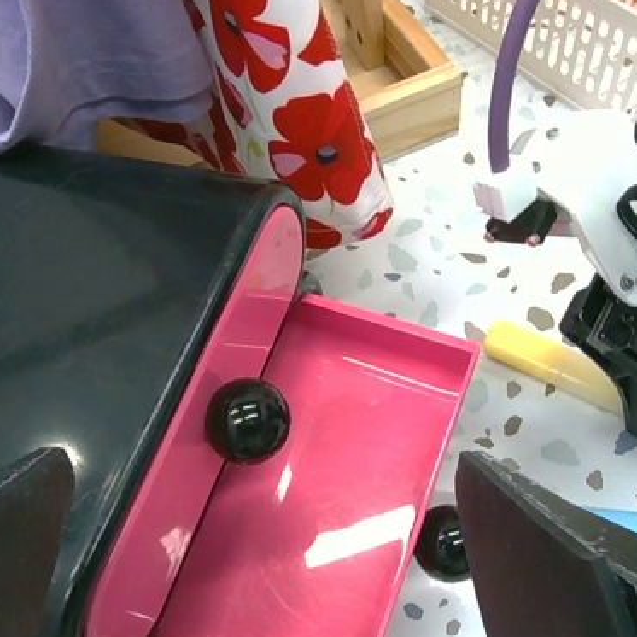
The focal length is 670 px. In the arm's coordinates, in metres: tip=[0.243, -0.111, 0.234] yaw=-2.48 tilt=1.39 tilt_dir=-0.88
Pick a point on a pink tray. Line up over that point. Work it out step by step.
Pink tray: at (275, 620)
Spot straight below the gripper: (341, 595)
Gap right in the image ≈ -0.027 m
Gap up in the image ≈ -0.008 m
Image right, in the arm's axes = (cos(yaw), sin(yaw)) = (cos(-2.48), sin(-2.48)) = (-0.789, -0.614)
Image up, in the arm's axes = (-sin(yaw), cos(yaw)) = (0.614, -0.789)
Move = gap right * image right + gap up * image up = -0.027 * (-0.789, -0.614) + (-0.008) * (0.614, -0.789) = (0.016, 0.023) m
Target = tip + move = (0.243, -0.111) + (0.016, 0.023) = (0.259, -0.088) m
Length of the move = sqrt(0.016^2 + 0.023^2) = 0.028 m
Already lined up (within 0.02 m)? 0.028 >= 0.02, so no
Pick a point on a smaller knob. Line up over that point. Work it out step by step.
Smaller knob: at (248, 417)
Spot straight below the gripper: (341, 595)
Gap right in the image ≈ -0.020 m
Gap up in the image ≈ 0.043 m
Image right, in the arm's axes = (cos(yaw), sin(yaw)) = (cos(-2.48), sin(-2.48)) = (-0.789, -0.614)
Image up, in the arm's axes = (-sin(yaw), cos(yaw)) = (0.614, -0.789)
Move = gap right * image right + gap up * image up = -0.020 * (-0.789, -0.614) + 0.043 * (0.614, -0.789) = (0.042, -0.022) m
Target = tip + move = (0.243, -0.111) + (0.042, -0.022) = (0.285, -0.133) m
Length of the move = sqrt(0.042^2 + (-0.022)^2) = 0.047 m
Already lined up (within 0.02 m)? 0.047 >= 0.02, so no
